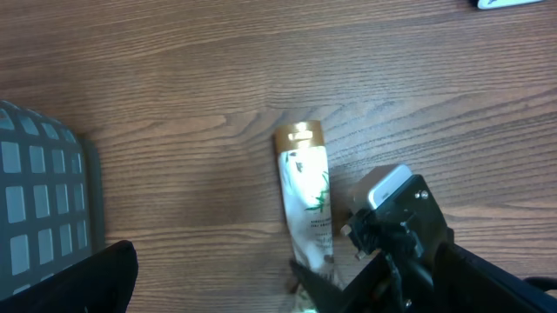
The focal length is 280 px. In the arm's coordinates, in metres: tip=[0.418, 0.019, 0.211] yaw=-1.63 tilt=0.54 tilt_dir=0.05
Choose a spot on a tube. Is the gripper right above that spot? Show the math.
Tube: at (298, 137)
Going straight down, the gripper lands at: (290, 207)
Gap right in the image ~ 0.008 m
Gap up in the image ~ 0.068 m
Image right, in the arm's axes = (cos(yaw), sin(yaw)) = (cos(-1.63), sin(-1.63)) = (-0.059, -0.998)
Image up, in the arm's axes = (-sin(yaw), cos(yaw)) = (0.998, -0.059)
Move = gap right * image right + gap up * image up = 0.008 * (-0.059, -0.998) + 0.068 * (0.998, -0.059) = (0.067, -0.012) m
Goal = tip + move = (0.418, 0.019) + (0.067, -0.012) = (0.485, 0.007) m
Length of the move = sqrt(0.067**2 + (-0.012)**2) = 0.068 m
Lined up (within 0.02 m)? 0.068 >= 0.02, so no
